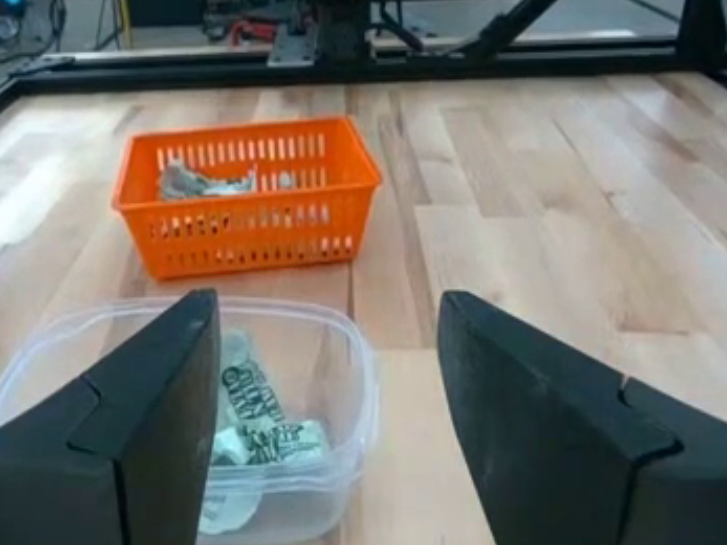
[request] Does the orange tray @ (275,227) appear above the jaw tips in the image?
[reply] yes
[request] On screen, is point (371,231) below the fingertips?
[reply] no
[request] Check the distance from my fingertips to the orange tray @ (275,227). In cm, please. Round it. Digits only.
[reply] 28
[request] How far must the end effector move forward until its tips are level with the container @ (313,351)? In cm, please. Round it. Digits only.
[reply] 18
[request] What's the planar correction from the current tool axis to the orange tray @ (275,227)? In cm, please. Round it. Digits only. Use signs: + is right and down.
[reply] [-1, 9]
